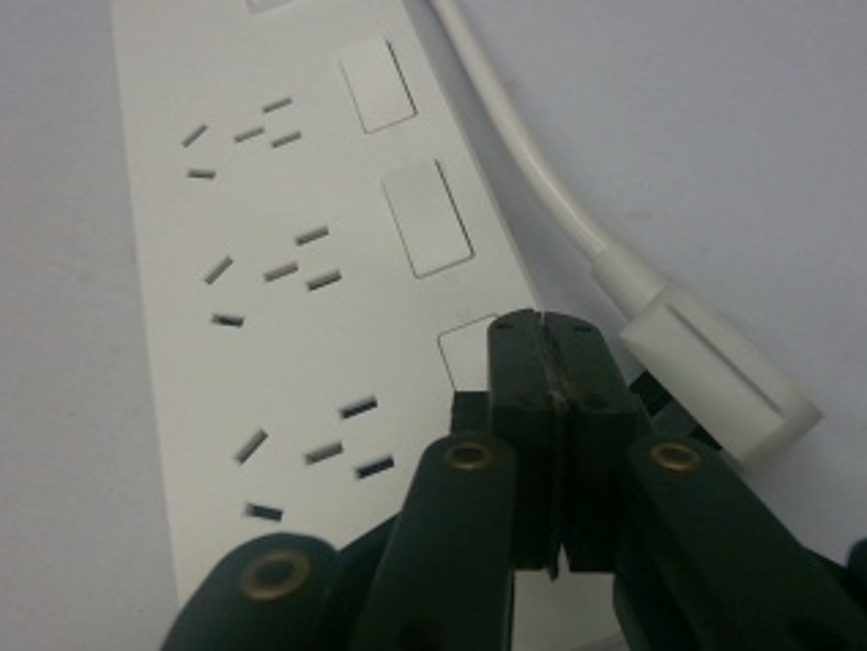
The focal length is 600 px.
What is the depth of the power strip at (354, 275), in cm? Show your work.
Physical size ≈ 8.7 cm
Edge pixels: (145, 300), (515, 257)
Size in pixels = sqrt((515 - 145)^2 + (300 - 257)^2) = 372 px
Depth = focal length * physical size / size in pixels = 600 * 8.7 / 372 = 14.0 cm
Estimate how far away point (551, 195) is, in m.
0.14
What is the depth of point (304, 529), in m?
0.11
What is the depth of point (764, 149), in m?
0.16
